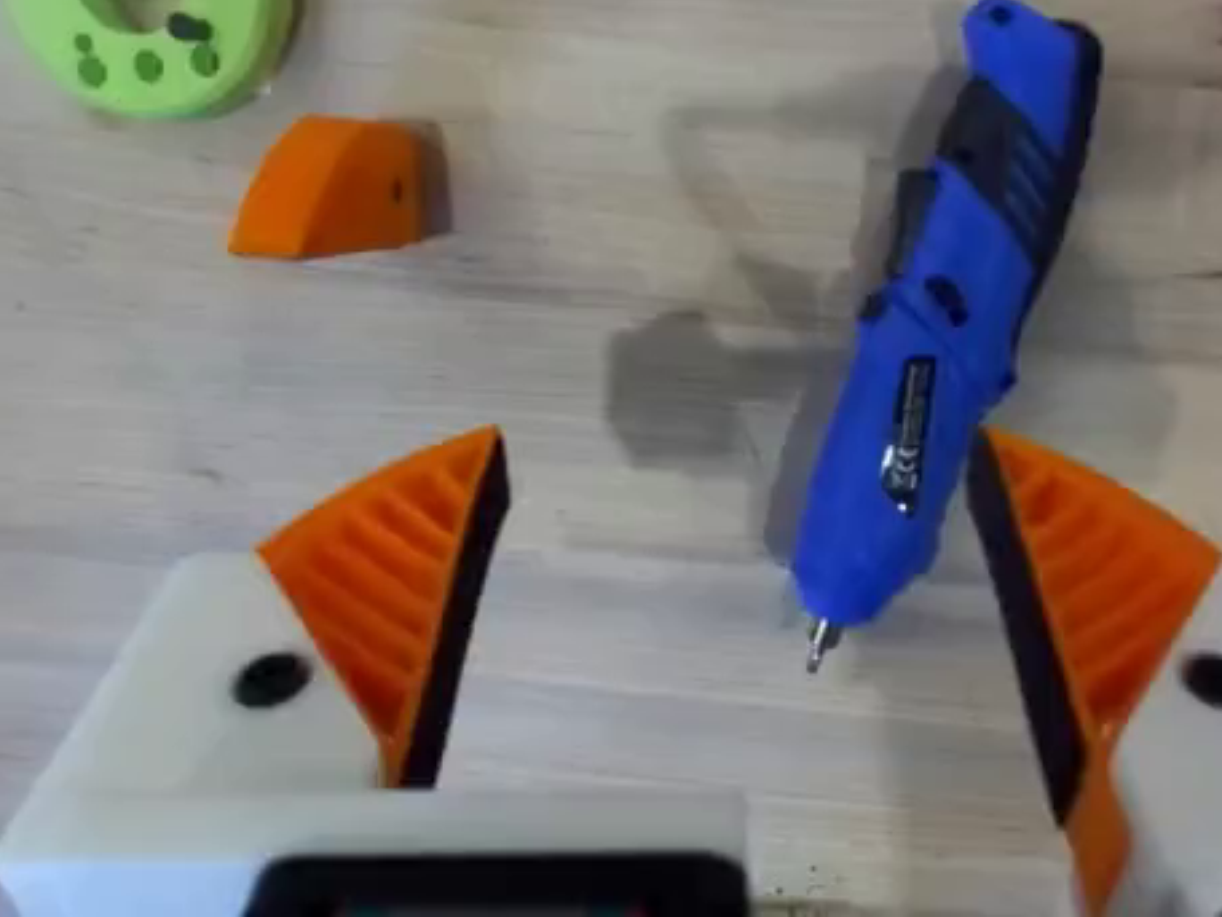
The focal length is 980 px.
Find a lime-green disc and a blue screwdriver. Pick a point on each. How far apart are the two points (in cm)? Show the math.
Lime-green disc: pixel (146, 14), depth ≈ 32.7 cm
Blue screwdriver: pixel (936, 408), depth ≈ 30.5 cm
Offset in the image plane ≈ 29.1 cm
Depth offset = 32.7 − 30.5 = 2.2 cm
Straight-line distance = √(offset in the image plane² + depth offset²) = √(29.1² + 2.2²) = 29.2 cm
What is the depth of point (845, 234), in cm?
33.5
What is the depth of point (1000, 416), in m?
0.35
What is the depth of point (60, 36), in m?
0.31
